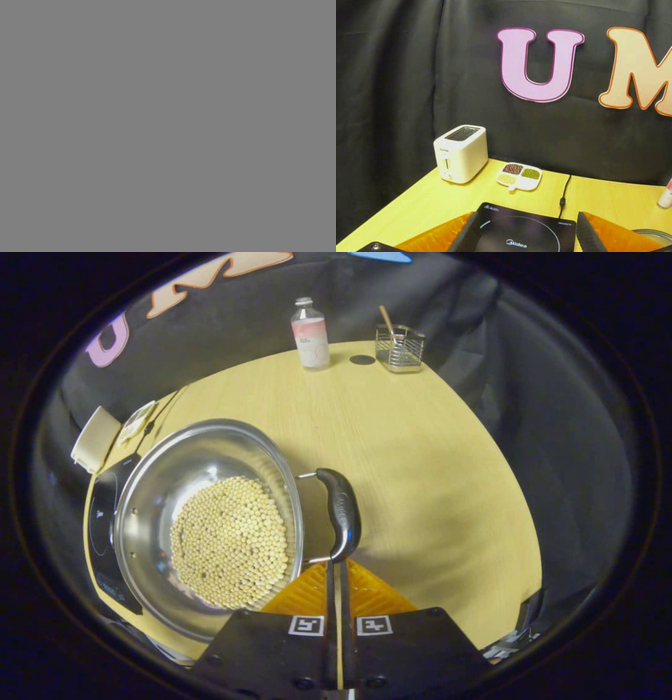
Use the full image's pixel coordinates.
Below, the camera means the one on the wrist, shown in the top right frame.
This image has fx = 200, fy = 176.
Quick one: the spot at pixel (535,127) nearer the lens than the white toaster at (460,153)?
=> No.
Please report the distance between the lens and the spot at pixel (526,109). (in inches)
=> 26.5 inches.
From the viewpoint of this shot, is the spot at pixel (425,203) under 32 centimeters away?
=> No.
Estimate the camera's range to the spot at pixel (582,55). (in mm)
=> 541 millimeters.
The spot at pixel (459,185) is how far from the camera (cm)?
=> 63.1 centimeters.
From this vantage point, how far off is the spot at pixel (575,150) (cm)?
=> 65.0 centimeters.
